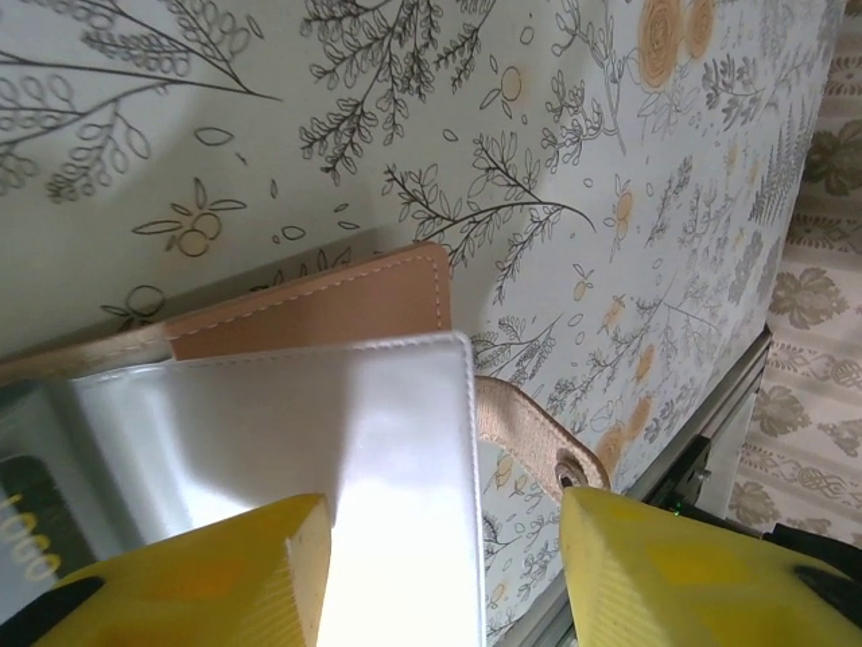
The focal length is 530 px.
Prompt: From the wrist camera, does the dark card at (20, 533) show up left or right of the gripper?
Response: Left.

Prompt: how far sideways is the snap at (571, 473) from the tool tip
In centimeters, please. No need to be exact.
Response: 3 centimeters right.

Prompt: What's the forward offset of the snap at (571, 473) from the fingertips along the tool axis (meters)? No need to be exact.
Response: 0.02 meters.

